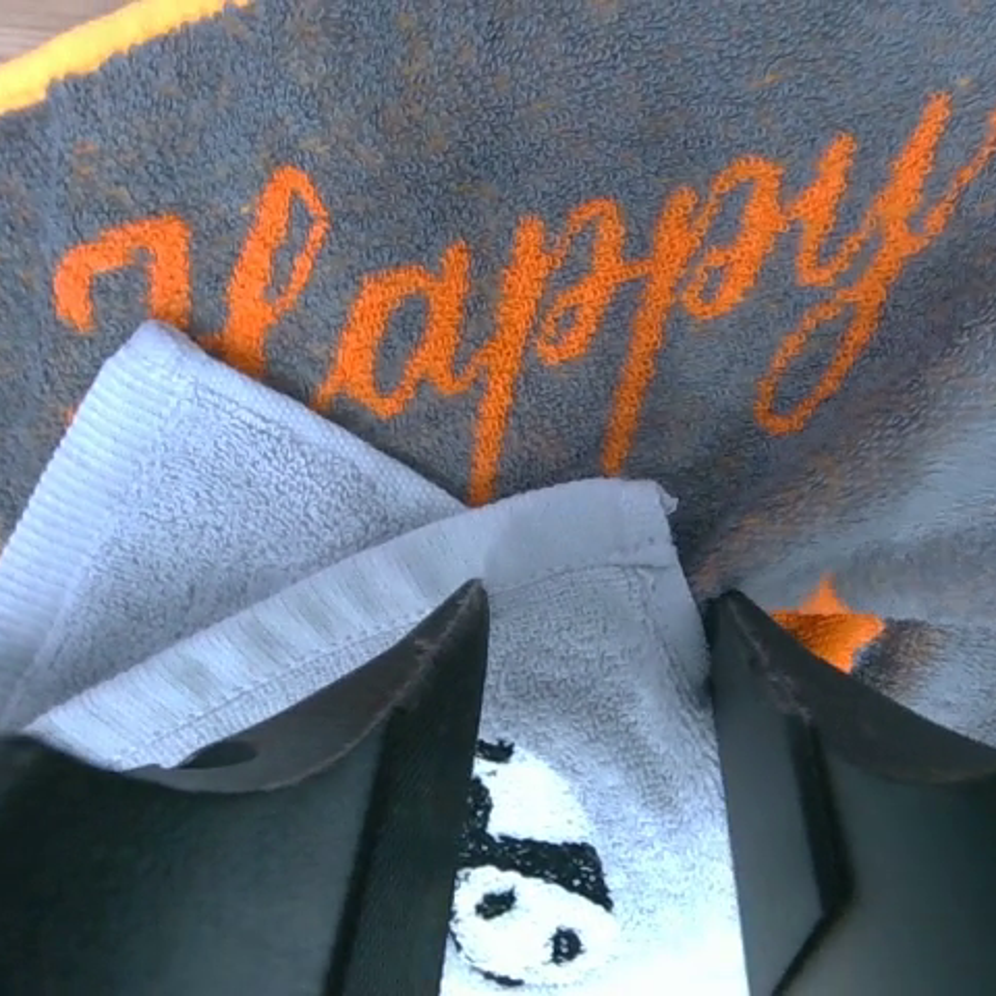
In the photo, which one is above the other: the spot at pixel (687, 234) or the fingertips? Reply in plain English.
In the photo, the spot at pixel (687, 234) is above the fingertips.
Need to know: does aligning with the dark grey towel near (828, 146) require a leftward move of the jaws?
Nope.
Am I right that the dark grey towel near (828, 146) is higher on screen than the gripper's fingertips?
Yep.
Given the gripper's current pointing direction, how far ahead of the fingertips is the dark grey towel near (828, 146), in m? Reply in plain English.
I'd say 0.05 metres.
